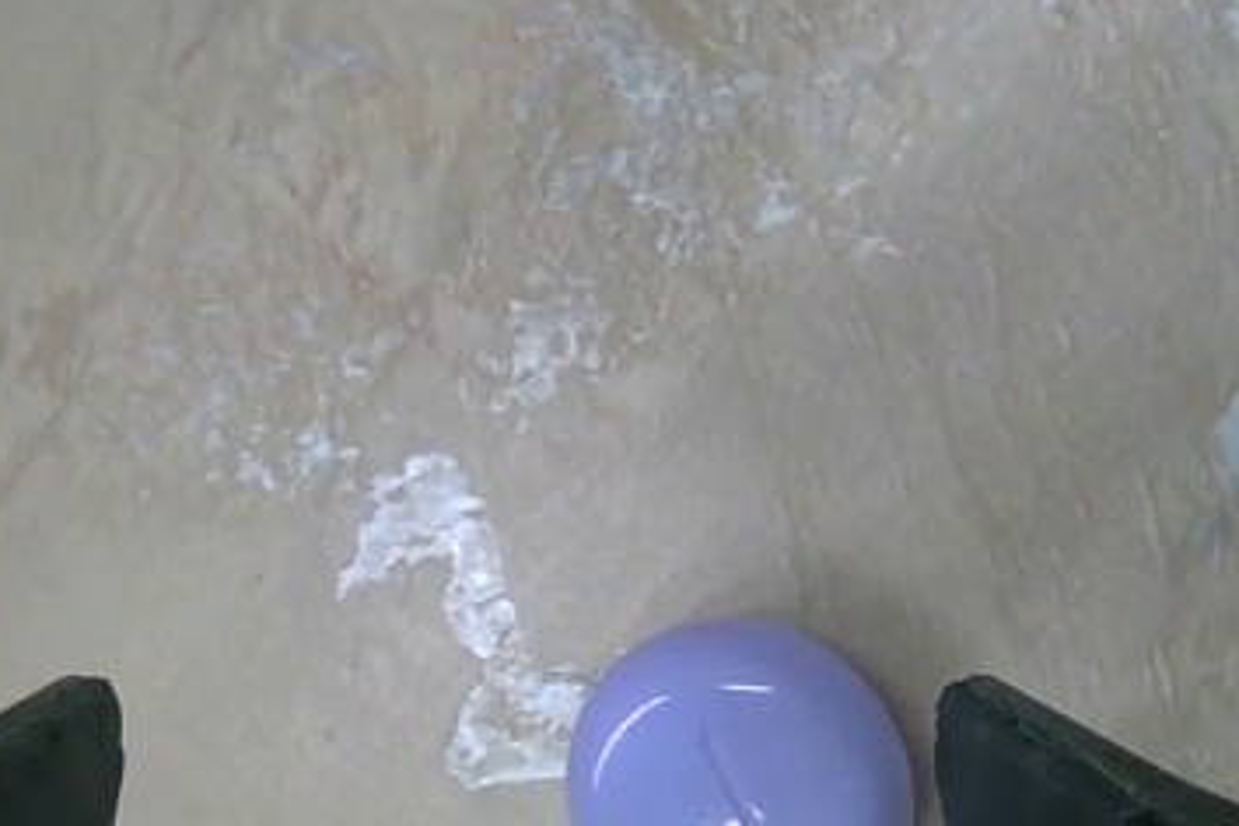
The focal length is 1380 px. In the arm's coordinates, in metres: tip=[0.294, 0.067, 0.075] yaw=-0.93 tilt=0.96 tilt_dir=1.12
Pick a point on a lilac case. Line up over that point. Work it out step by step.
Lilac case: at (743, 792)
Going straight down, the gripper lands at: (703, 661)
Error right in the picture ≈ 0.007 m
Error up in the picture ≈ -0.016 m
Picture right, in the arm's axes = (cos(yaw), sin(yaw)) = (cos(-0.93), sin(-0.93)) = (0.598, -0.802)
Picture up, in the arm's axes = (-sin(yaw), cos(yaw)) = (0.802, 0.598)
Move = error right · picture right + error up · picture up = 0.007 · (0.598, -0.802) + (-0.016) · (0.802, 0.598) = (-0.009, -0.015) m
Target = tip + move = (0.294, 0.067) + (-0.009, -0.015) = (0.285, 0.052) m
Distance to move = √((-0.009)² + (-0.015)²) = 0.017 m
Already lined up (within 0.02 m)? 0.017 < 0.02, so yes
